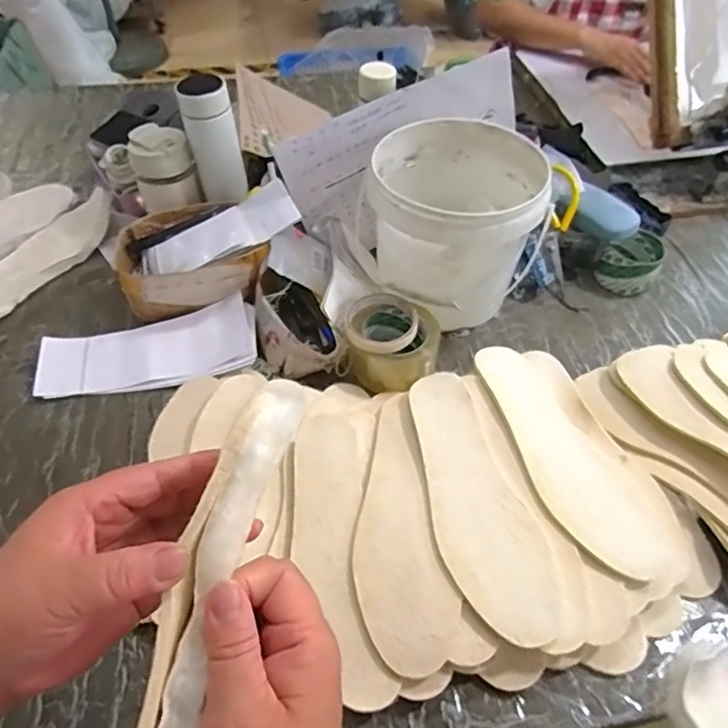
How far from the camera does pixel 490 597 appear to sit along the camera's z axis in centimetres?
49.0

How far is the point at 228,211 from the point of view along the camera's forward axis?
78.1 centimetres

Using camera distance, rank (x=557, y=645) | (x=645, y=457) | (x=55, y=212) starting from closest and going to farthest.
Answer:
(x=557, y=645) < (x=645, y=457) < (x=55, y=212)

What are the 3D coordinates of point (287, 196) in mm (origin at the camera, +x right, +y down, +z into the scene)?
(-101, -222, 758)

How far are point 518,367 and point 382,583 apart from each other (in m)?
0.286

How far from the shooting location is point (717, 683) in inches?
12.03

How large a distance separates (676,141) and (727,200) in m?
0.140

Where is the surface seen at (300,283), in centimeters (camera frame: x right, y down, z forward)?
(-7.9, -10.0, 71.0)

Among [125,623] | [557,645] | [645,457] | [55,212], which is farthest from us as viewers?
[55,212]

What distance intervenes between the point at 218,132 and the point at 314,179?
0.140m

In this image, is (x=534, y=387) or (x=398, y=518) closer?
(x=398, y=518)

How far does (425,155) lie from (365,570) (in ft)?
1.740

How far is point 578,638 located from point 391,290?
1.400 ft

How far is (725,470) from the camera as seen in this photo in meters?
0.597

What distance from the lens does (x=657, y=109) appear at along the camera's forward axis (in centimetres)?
90.3

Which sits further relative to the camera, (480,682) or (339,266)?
(339,266)

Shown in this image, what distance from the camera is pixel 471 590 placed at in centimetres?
49.4

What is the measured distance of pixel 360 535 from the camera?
0.529m

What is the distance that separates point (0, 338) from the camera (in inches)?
29.63

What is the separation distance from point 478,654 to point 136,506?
0.331 meters

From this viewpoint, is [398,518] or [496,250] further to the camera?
[496,250]

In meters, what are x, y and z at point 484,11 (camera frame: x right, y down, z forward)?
(0.251, -0.733, 1.189)

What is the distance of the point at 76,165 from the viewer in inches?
39.81
